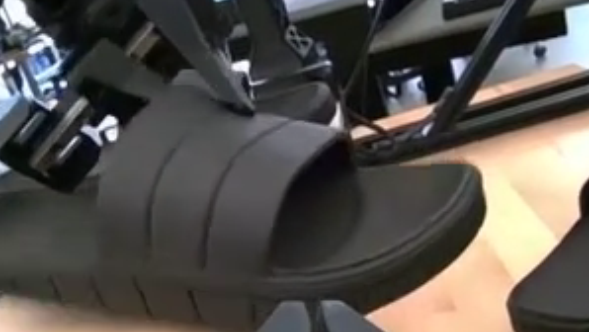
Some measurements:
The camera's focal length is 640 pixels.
> Which of the point at (240, 113) and the point at (427, 129) is at the greater distance from the camera? Answer in a sentence.
Comparing how far the point at (240, 113) and the point at (427, 129) are from the camera, the farther is the point at (427, 129).
> Which of the point at (384, 125) and the point at (388, 70) is at the greater distance from the camera? Answer in a sentence.
Comparing how far the point at (384, 125) and the point at (388, 70) are from the camera, the farther is the point at (388, 70).
> Which of the point at (483, 22) and the point at (398, 329) is at the greater distance from the camera? Answer in a sentence.
Comparing how far the point at (483, 22) and the point at (398, 329) are from the camera, the farther is the point at (483, 22).
> the depth at the point at (301, 153)? [centimeters] Answer in a sentence.
The distance from the camera to the point at (301, 153) is 25.2cm.
